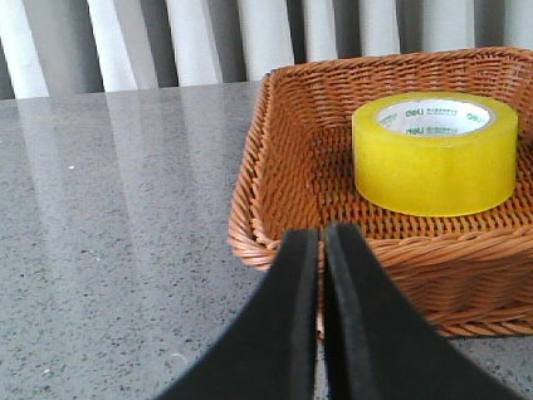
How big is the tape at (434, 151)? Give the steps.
Real size ≈ 10.7 cm
Edge pixels: (353, 154), (516, 154)
Apparent size = 516 - 353 = 163 px
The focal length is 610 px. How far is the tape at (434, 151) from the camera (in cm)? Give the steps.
Depth = focal length * real size / apparent size = 610 * 10.7 / 163 = 40.0 cm
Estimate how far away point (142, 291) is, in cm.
36.0
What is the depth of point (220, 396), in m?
0.064
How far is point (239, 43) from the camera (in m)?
0.811
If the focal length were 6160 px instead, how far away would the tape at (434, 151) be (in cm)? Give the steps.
Depth = focal length * real size / apparent size = 6160 * 10.7 / 163 = 404.4 cm
